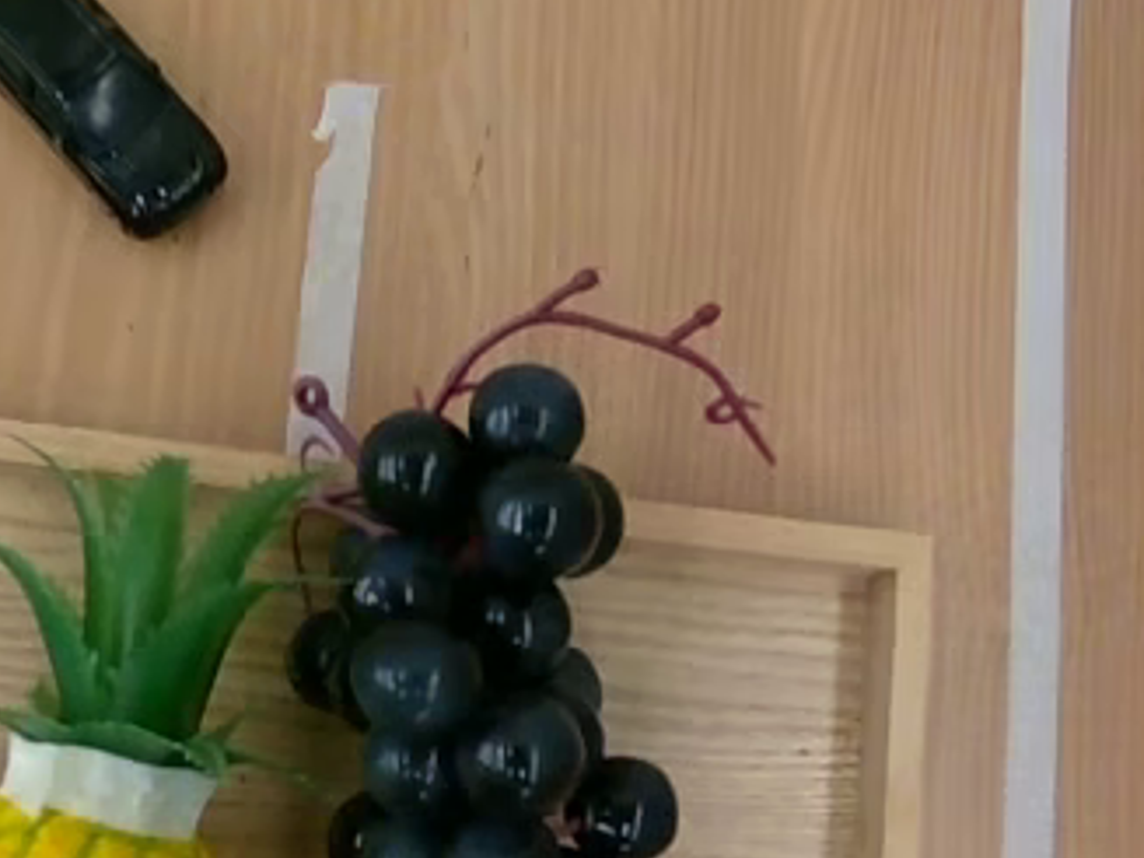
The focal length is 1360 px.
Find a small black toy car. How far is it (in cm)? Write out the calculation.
Location: (29, 22)
Edges: (37, 125), (130, 40)
Size in the image = √((130 - 37)² + (125 - 40)²) = 126 px
True size ≈ 2.6 cm
Depth = focal length · true size / size in the image = 1360 · 2.6 / 126 = 28.1 cm
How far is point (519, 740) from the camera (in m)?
0.22
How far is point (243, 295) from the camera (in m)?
0.30
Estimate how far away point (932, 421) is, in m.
0.31
